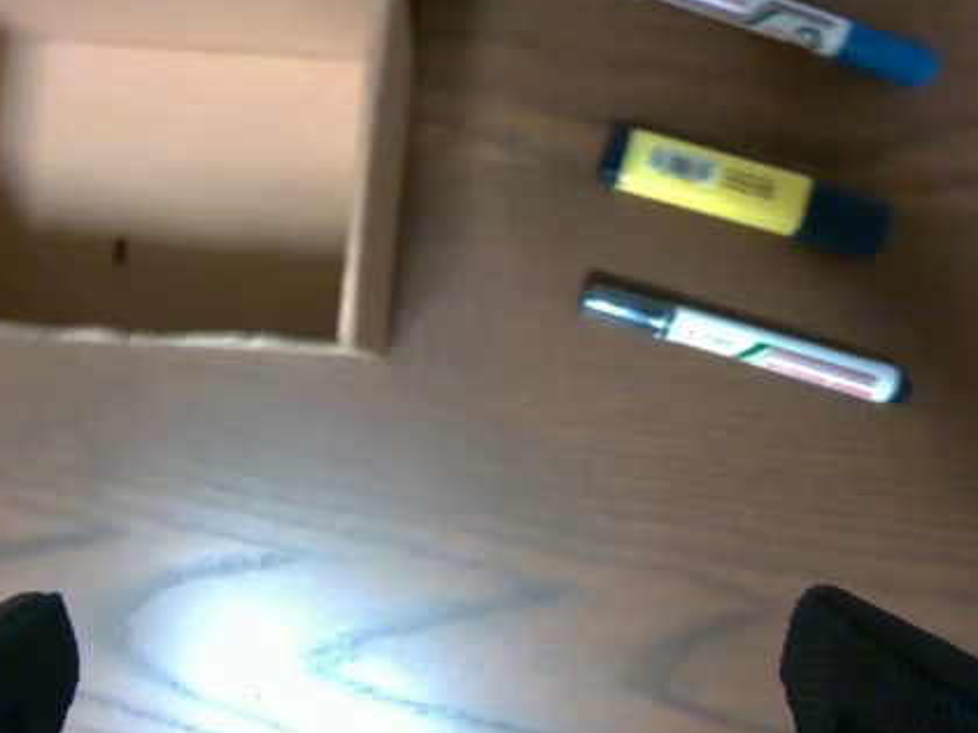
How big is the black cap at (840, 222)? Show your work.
Actual size ≈ 3.2 cm
Endpoints: (807, 212), (885, 236)
Size in pixels = √((885 − 807)² + (236 − 212)²) = 82 px
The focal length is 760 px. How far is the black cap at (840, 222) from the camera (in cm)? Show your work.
Distance = focal length × actual size / size in pixels = 760 × 3.2 / 82 = 29.7 cm
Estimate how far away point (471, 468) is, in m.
0.32
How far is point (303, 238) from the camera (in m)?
0.33
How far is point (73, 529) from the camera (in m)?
0.33
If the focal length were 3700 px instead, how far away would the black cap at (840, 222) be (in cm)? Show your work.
Distance = focal length × actual size / size in pixels = 3700 × 3.2 / 82 = 144.4 cm
